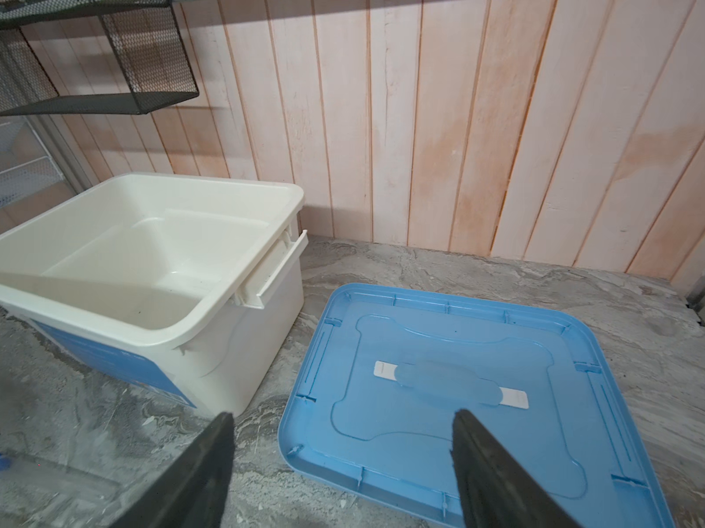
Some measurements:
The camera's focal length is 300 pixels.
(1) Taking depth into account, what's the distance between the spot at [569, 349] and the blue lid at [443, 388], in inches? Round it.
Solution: 6 inches
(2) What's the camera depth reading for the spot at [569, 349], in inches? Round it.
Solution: 14 inches
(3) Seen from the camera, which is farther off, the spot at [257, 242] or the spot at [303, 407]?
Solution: The spot at [303, 407]
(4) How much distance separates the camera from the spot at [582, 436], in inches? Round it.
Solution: 12 inches
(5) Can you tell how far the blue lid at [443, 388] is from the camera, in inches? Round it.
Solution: 13 inches
